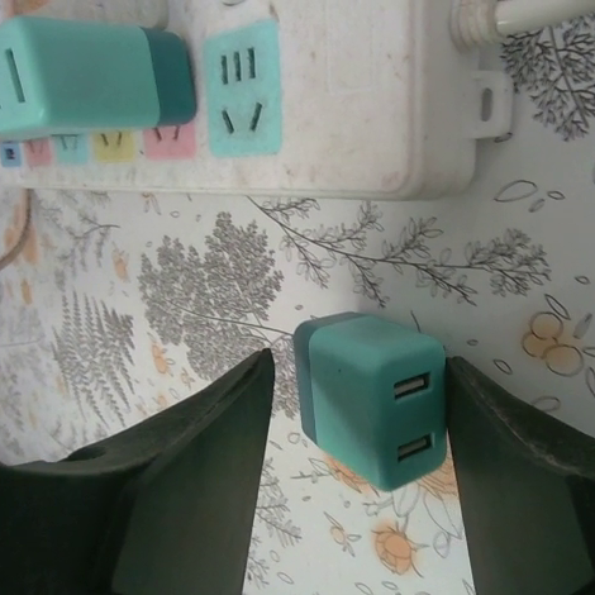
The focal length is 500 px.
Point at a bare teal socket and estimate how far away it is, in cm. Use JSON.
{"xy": [241, 89], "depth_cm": 14.1}
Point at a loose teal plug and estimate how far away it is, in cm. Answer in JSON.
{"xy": [374, 399], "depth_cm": 12.4}
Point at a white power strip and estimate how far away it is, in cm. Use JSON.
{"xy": [350, 127], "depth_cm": 11.9}
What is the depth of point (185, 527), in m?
0.078
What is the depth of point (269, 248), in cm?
19.6
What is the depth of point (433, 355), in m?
0.131
